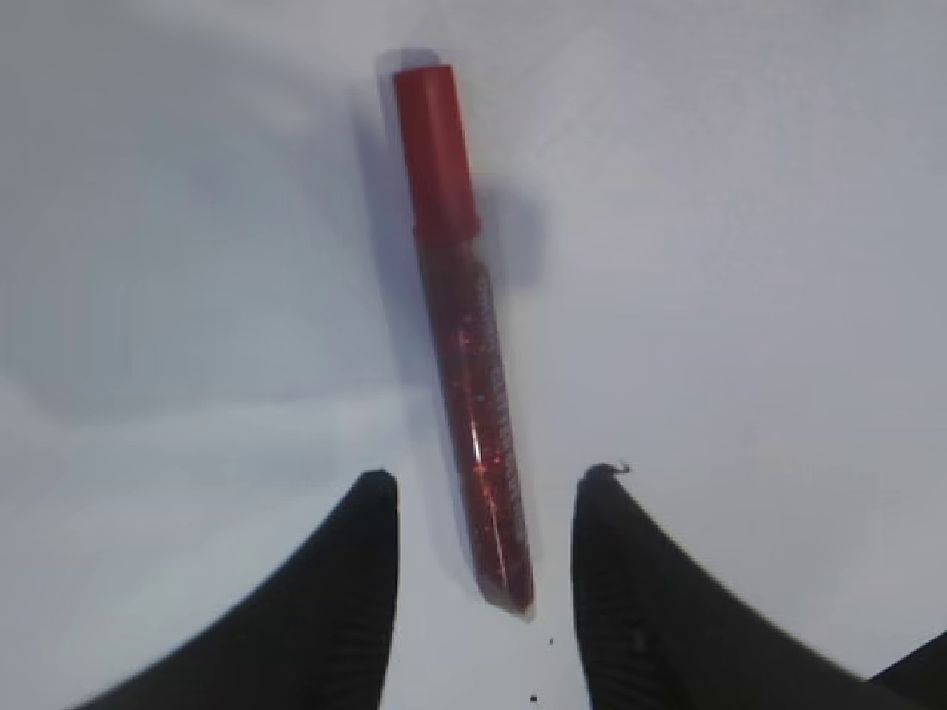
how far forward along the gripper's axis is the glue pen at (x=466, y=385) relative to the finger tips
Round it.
4 cm forward.
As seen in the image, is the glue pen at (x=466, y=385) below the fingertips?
No.
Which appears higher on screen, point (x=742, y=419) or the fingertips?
Point (x=742, y=419).
